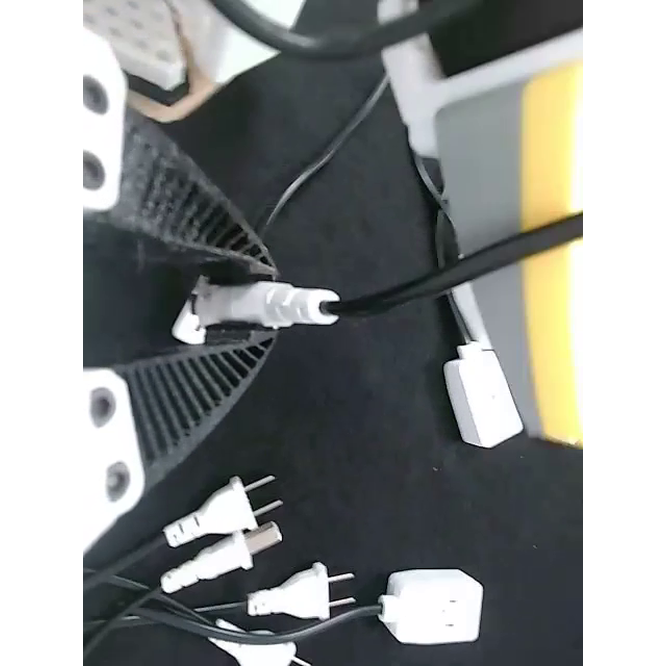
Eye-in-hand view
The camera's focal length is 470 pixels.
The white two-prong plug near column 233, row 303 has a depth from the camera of 12.3 centimetres.
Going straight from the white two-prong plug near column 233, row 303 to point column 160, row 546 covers 14.8 centimetres.
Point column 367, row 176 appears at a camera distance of 25.4 centimetres.
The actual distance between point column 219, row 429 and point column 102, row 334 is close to 6.7 centimetres.
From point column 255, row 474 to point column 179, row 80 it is 18.8 centimetres.
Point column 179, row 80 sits 21.9 centimetres from the camera.
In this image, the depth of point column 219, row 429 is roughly 22.3 centimetres.
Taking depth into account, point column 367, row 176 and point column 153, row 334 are 13.6 centimetres apart.
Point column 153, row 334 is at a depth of 21.5 centimetres.
